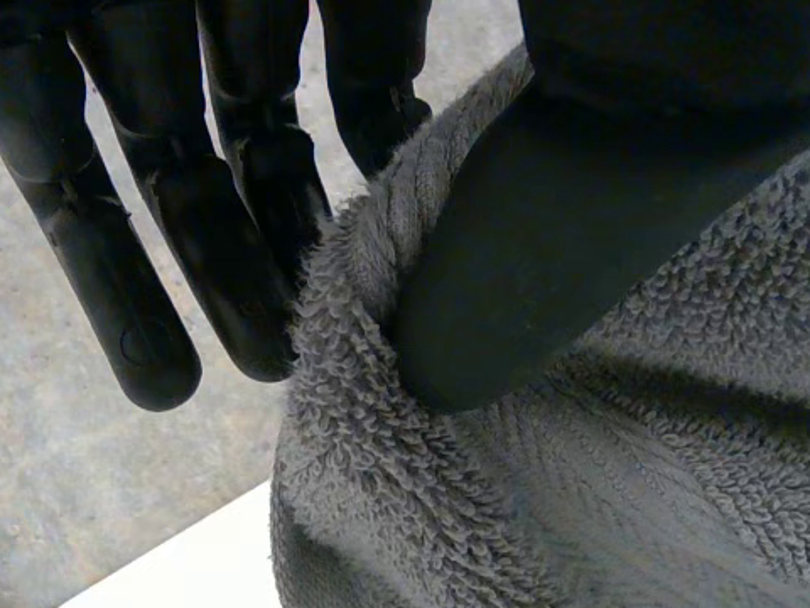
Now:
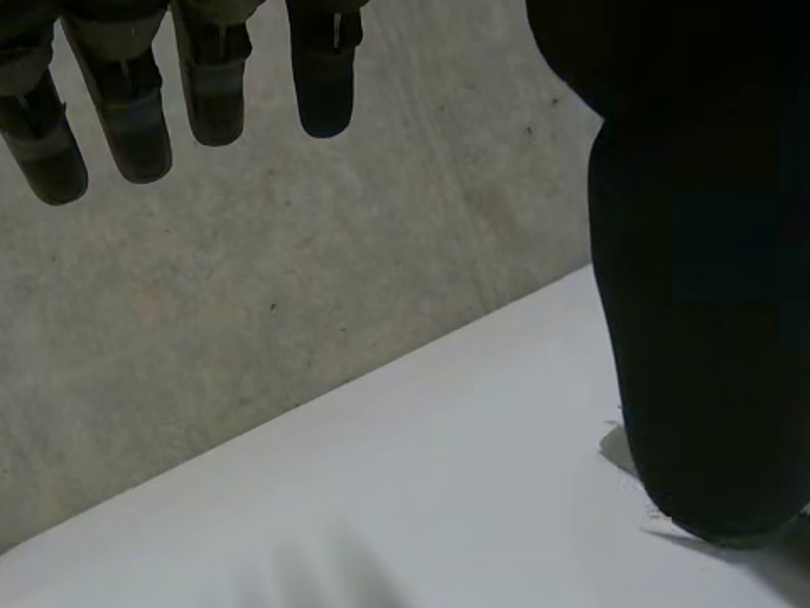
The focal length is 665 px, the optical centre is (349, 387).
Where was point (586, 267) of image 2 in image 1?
hidden
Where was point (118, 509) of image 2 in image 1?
[154, 567]
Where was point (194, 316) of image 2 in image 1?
[213, 367]
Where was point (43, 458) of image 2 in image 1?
[74, 521]
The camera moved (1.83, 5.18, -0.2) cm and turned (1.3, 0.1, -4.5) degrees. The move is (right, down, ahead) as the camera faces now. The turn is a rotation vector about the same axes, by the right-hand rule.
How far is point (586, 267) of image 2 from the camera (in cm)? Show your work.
Same point in image 1: hidden, so can't triangulate
Estimated depth ≈ 69.5 cm
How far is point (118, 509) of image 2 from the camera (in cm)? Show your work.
Same point in image 1: (154, 567)
Lens distortion: small
Corrected for the turn = (154, 567) rotated by (-1.3, -0.1, 4.5) degrees = (137, 567)
Disparity in y = 567 - 509 = 58 px
Pixels from centre = 567 - 387 = 180 px
Depth = (focal length * move down - pixels from centre * move ahead) / disparity = (665 * 5.18 - 180 * (-0.2)) / 58 = (3444.7 - (-36)) / 58 = 3480.7 / 58 = 60.0 cm
